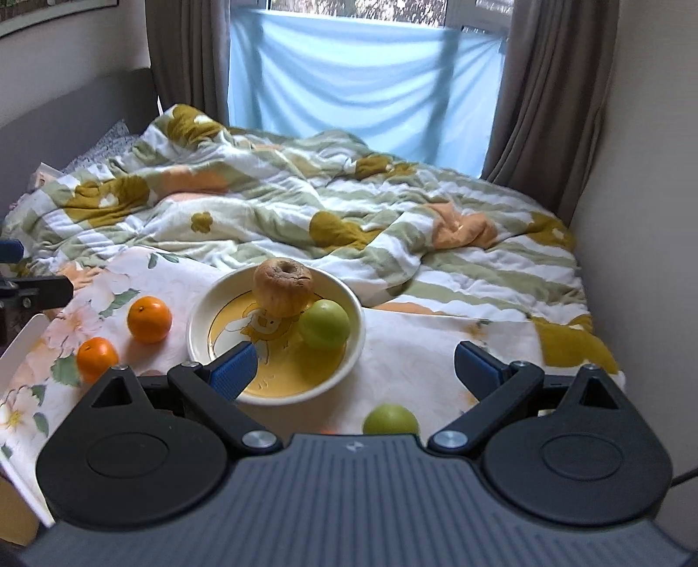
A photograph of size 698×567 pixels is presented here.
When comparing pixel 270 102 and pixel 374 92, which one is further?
pixel 270 102

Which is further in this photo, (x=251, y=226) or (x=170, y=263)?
(x=251, y=226)

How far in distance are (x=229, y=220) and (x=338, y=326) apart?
1.935 ft

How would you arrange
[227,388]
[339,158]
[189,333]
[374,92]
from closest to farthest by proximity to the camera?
[227,388], [189,333], [339,158], [374,92]

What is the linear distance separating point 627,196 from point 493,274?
1.839 feet

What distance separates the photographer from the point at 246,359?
0.382 ft

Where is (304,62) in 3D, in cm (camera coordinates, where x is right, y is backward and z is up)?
(-23.0, -130.6, 98.0)

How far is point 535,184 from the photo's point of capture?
1.215m

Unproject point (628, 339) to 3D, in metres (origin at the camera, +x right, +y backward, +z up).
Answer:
(0.752, -0.632, -0.194)

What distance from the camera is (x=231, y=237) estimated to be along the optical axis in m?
0.792

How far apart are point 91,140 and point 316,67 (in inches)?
43.41

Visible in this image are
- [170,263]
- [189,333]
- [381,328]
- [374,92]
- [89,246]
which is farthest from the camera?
[374,92]

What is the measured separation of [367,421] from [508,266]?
0.677 meters

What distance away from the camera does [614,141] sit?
0.804 m

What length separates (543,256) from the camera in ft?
2.708

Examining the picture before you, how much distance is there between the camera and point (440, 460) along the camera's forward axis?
50 millimetres

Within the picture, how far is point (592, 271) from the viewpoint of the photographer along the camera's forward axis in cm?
91.1

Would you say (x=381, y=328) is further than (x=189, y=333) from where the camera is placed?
Yes

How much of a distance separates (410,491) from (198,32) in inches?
66.95

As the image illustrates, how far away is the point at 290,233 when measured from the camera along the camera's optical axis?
0.801m

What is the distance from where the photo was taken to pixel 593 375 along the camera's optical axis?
0.070 meters

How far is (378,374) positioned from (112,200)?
1033mm

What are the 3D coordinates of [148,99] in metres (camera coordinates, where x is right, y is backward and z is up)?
(-1.077, -1.281, 0.893)
